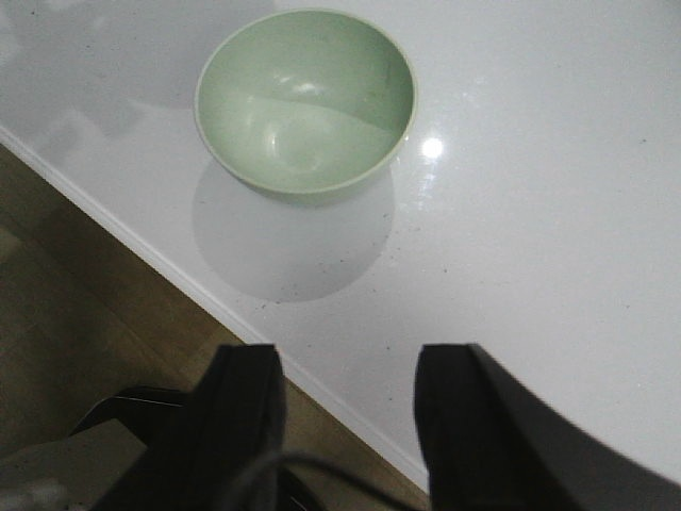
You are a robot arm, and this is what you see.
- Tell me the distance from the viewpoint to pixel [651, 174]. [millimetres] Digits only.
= 359
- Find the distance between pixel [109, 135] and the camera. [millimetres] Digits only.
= 381
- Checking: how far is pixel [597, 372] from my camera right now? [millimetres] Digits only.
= 310
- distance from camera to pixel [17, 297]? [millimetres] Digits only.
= 1073
